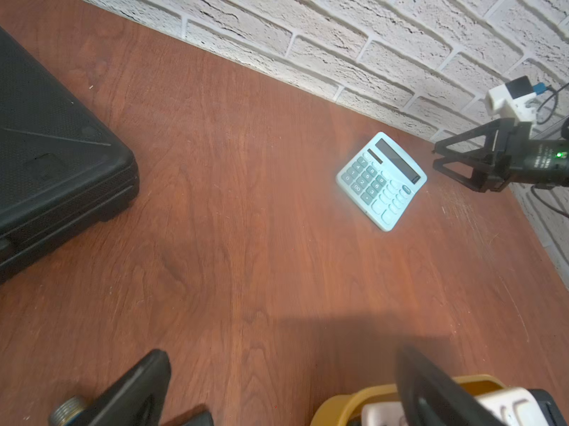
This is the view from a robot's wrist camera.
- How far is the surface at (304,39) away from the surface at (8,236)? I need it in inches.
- I'd say 19.3 inches.
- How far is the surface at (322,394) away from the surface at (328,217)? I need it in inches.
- I'd say 8.0 inches.
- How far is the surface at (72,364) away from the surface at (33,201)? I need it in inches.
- I'd say 4.6 inches.
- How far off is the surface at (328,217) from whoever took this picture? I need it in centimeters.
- It's roughly 35.2 centimeters from the lens.
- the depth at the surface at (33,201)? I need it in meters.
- About 0.164 meters from the camera.
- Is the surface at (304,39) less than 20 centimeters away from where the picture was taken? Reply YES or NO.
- NO
